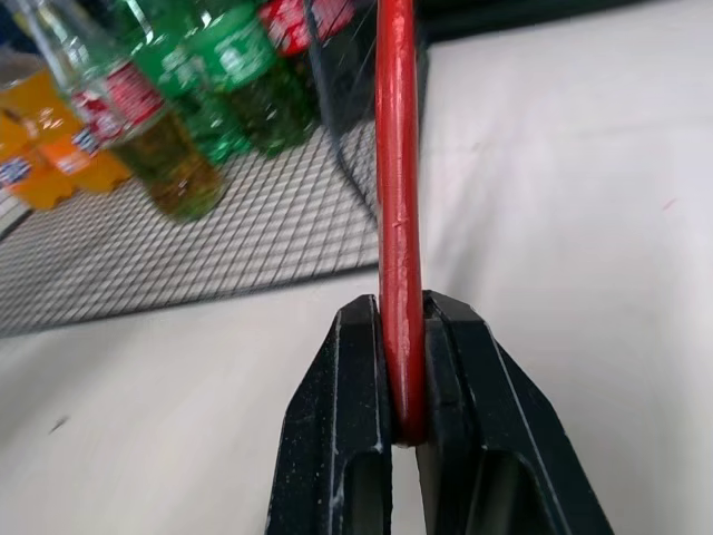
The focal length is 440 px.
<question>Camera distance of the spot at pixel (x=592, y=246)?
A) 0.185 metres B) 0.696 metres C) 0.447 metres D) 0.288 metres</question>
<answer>A) 0.185 metres</answer>
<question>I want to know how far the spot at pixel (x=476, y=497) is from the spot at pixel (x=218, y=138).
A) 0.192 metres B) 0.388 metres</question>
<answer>B) 0.388 metres</answer>
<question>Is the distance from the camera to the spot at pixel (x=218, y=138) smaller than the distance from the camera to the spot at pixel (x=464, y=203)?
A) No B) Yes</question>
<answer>A) No</answer>
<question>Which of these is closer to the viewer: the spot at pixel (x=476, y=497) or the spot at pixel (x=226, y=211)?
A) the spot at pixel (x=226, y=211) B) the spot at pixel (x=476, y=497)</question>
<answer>B) the spot at pixel (x=476, y=497)</answer>
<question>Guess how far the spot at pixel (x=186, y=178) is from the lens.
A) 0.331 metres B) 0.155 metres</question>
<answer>A) 0.331 metres</answer>
